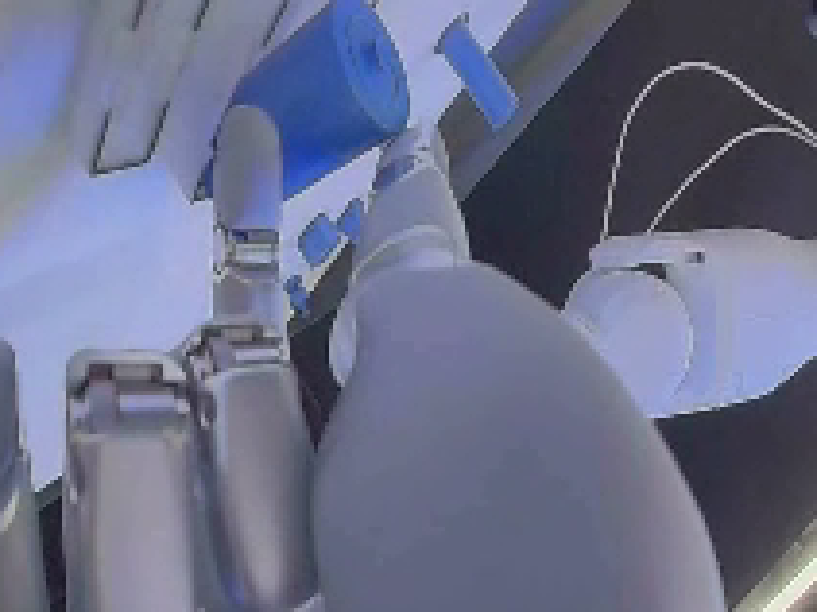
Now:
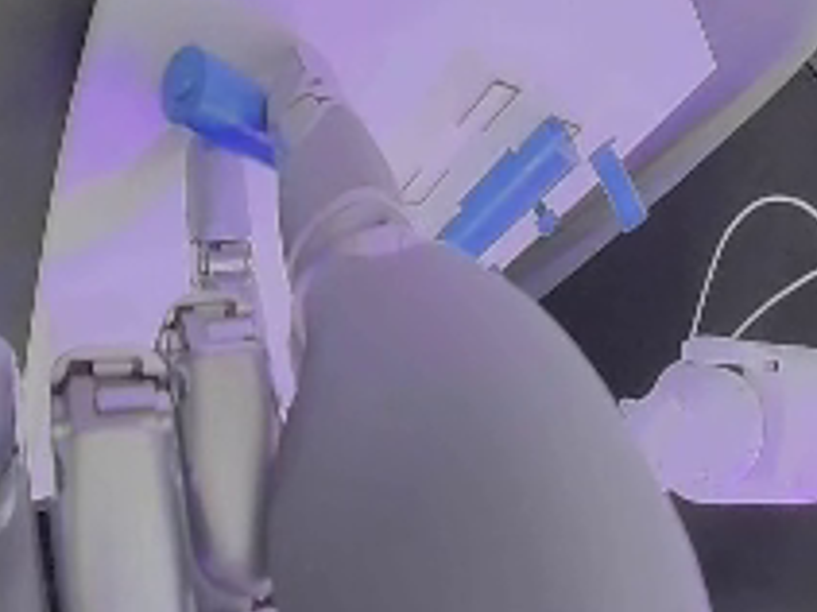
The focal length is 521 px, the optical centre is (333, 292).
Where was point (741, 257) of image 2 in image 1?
[651, 133]
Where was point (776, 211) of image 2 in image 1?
[684, 78]
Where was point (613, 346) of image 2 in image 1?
[527, 253]
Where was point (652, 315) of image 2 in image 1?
[564, 213]
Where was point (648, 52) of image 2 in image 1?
out of view
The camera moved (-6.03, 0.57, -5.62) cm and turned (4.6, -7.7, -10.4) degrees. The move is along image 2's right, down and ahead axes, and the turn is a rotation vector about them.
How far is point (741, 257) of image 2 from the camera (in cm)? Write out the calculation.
In image 1: (651, 133)
Lens distortion: too large to triangulate
Depth by eye: about 62.9 cm
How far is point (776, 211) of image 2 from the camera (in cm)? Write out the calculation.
In image 1: (684, 78)
Lens distortion: too large to triangulate
Depth by eye: about 58.8 cm
